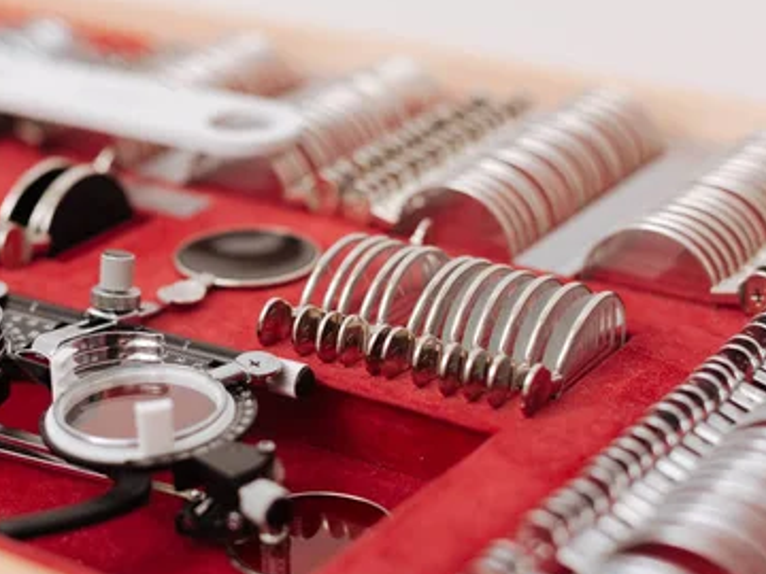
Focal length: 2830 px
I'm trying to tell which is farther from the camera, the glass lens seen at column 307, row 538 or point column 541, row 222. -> point column 541, row 222
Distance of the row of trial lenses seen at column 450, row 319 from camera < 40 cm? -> no
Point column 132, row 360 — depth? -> 66.9 cm
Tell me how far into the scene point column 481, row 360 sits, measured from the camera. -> 66.9 cm
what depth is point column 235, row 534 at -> 64.3 cm
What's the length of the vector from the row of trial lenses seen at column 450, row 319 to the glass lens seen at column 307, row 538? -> 6.7 cm
